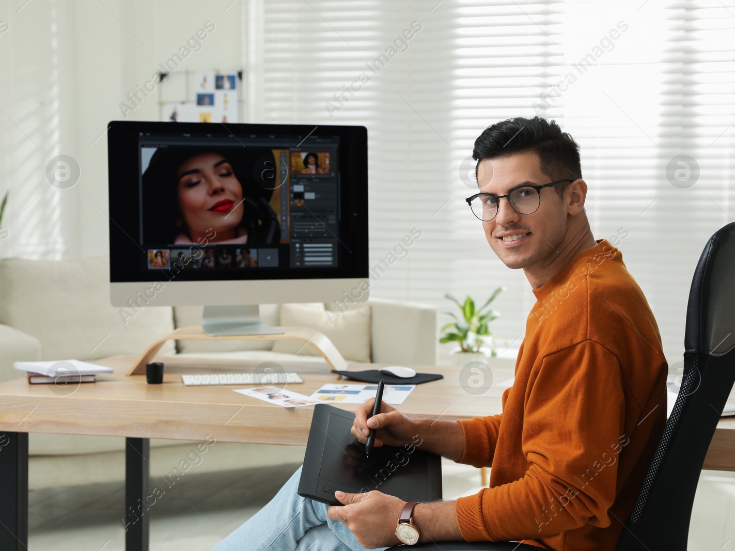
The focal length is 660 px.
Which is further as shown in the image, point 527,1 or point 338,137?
point 527,1

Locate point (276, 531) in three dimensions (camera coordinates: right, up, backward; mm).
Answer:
(-175, -494, -1268)

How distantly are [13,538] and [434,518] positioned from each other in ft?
3.61

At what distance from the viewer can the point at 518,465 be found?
1.08 metres

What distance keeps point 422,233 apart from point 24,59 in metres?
2.35

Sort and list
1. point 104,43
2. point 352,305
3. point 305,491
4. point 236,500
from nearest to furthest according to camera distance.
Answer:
point 305,491
point 236,500
point 352,305
point 104,43

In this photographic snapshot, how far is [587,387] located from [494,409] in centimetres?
54

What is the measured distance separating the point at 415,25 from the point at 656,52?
1.31 metres

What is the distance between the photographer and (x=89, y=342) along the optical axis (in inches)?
116

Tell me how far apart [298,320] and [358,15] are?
1.82 metres

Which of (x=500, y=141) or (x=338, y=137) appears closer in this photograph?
(x=500, y=141)

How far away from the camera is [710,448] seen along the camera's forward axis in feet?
4.08

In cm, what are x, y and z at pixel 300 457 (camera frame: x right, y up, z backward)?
(-29, -80, -287)

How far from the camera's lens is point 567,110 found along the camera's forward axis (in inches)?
140

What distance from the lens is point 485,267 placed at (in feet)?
12.1

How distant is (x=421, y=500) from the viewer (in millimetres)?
1111

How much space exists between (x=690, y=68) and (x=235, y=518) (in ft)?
10.3

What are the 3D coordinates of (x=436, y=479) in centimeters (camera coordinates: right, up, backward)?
(13, -37, -119)

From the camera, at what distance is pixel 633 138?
3.51 meters

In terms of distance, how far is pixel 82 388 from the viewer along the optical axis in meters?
1.61

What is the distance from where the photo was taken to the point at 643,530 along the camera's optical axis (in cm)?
86

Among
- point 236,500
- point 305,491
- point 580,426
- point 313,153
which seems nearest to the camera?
point 580,426

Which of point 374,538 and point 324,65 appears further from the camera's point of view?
point 324,65
